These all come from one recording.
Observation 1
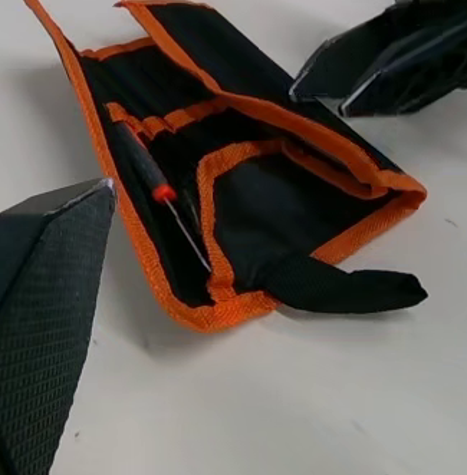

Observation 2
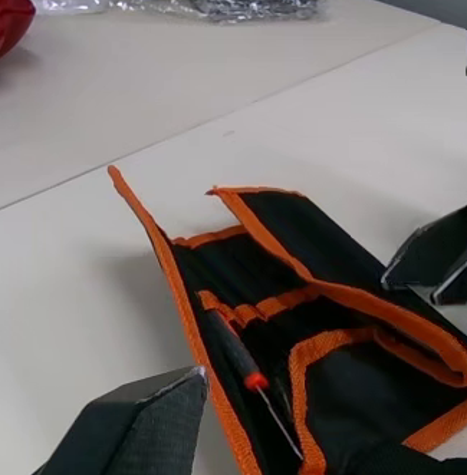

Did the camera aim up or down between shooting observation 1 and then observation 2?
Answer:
up
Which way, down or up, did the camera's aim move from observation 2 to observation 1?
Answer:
down
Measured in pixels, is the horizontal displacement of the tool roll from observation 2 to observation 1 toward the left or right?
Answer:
left
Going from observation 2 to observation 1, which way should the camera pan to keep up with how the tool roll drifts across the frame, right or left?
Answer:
left
